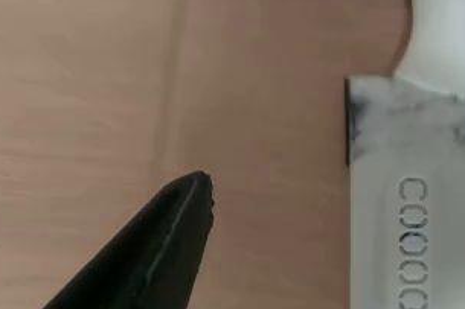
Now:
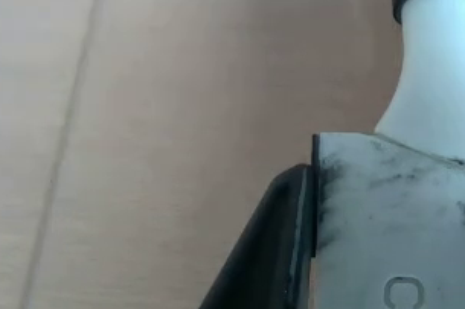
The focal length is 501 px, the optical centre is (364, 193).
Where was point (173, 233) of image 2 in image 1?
[243, 108]
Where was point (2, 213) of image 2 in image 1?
[92, 87]
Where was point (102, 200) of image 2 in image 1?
[179, 77]
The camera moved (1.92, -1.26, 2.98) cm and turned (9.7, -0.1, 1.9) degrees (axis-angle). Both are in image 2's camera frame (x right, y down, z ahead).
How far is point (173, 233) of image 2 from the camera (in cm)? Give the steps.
In image 1: (243, 108)
Lens distortion: small
Without the rotation = (243, 108) rotated by (-9.7, 0.1, -1.9) degrees = (244, 198)
Parallax in x = 244 - 173 = 71 px
Pixels from centre = 244 - 364 = -120 px
Depth = (focal length * move right - pixels from centre * move ahead) / parallax = (501 * 1.92 - (-120) * 2.98) / 71 = (961.92 - (-357.6)) / 71 = 1319.52 / 71 = 18.6 cm
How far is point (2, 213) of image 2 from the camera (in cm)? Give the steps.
In image 1: (92, 87)
Lens distortion: small
Without the rotation = (92, 87) rotated by (-9.7, 0.1, -1.9) degrees = (96, 182)
Parallax in x = 96 - 2 = 94 px
Pixels from centre = 96 - 364 = -268 px
Depth = (focal length * move right - pixels from centre * move ahead) / parallax = (501 * 1.92 - (-268) * 2.98) / 94 = (961.92 - (-798.64)) / 94 = 1760.56 / 94 = 18.7 cm
